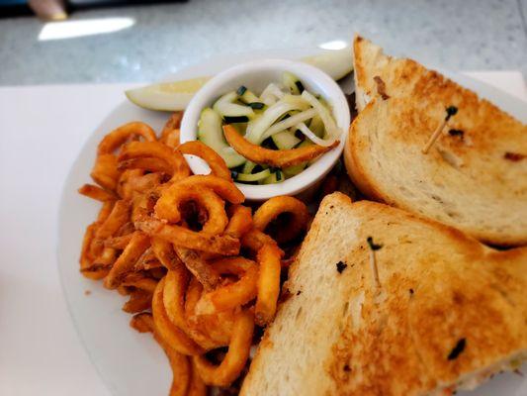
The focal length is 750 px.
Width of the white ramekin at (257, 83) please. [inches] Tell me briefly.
Measured across, the white ramekin at (257, 83) comes to 3.4 in.

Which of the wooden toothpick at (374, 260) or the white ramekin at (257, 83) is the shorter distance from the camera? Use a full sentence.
In the comparison between the wooden toothpick at (374, 260) and the white ramekin at (257, 83), the closer to the camera is the wooden toothpick.

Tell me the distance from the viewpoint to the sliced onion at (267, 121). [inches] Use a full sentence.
In camera coordinates, the sliced onion at (267, 121) has a depth of 15.7 in.

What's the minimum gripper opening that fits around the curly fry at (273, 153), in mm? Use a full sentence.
To fit around the curly fry at (273, 153), the fingers should spread 8 mm.

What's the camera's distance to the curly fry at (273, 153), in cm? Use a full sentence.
The distance from the camera to the curly fry at (273, 153) is 38.3 cm.

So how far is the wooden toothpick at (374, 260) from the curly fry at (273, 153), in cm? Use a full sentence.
The wooden toothpick at (374, 260) and the curly fry at (273, 153) are 8.2 cm apart.

